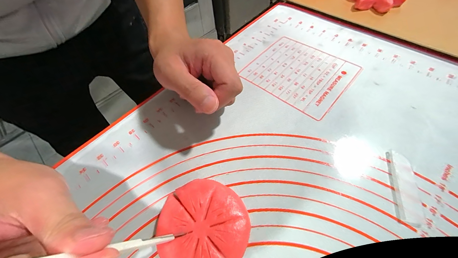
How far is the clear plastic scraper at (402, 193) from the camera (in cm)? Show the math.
Endpoints: (398, 153), (412, 225)
Actual size ~ 6.1 cm
Size in pixels = sqrt((412 - 398)**2 + (225 - 153)**2) = 73 px
Focal length ~ 200 px
Depth = focal length * actual size / size in pixels = 200 * 6.1 / 73 = 16.7 cm
